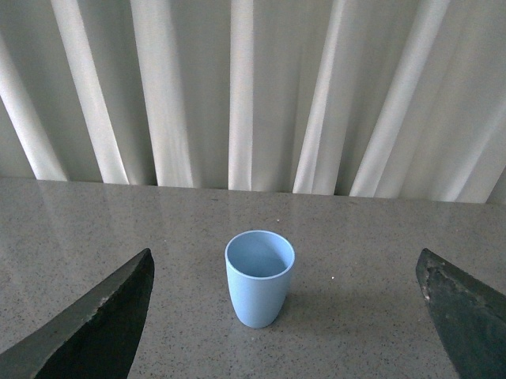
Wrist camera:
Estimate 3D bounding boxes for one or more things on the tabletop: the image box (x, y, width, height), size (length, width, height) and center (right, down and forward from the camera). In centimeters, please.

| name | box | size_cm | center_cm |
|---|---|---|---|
| light blue cup | [225, 231, 70, 97] | [7.8, 7.7, 10.6] | [0.6, 11.6, 38.2] |

